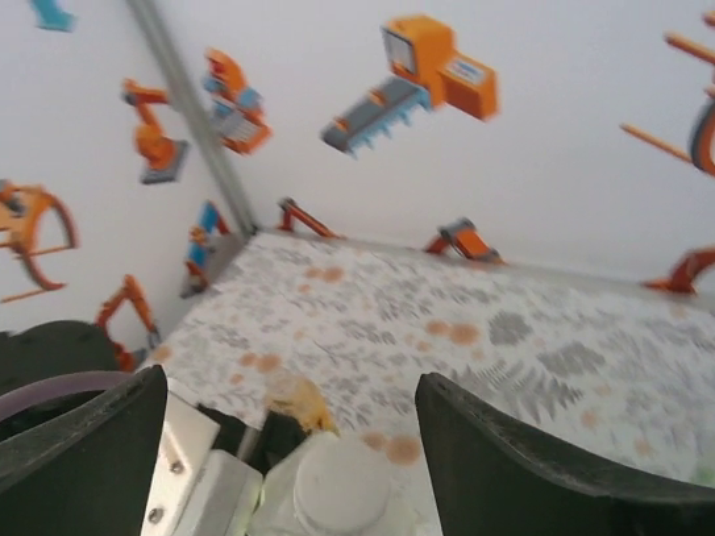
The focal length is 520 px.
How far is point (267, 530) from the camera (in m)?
0.197
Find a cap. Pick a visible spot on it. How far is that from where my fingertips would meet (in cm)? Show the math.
Where the fingertips would meet: at (290, 380), depth ≈ 14.9 cm
Cap: at (333, 485), depth ≈ 20.0 cm
Ahead = object depth - fingertip depth = 20.0 - 14.9 = 5.1 cm
Right of the fingertips ≈ 1.6 cm
Down from the fingertips ≈ 4.7 cm
Distance = √(ahead² + right² + down²) = √(5.1² + 1.6² + 4.7²) = 7.1 cm
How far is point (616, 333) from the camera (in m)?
0.650
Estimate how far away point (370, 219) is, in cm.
92.1
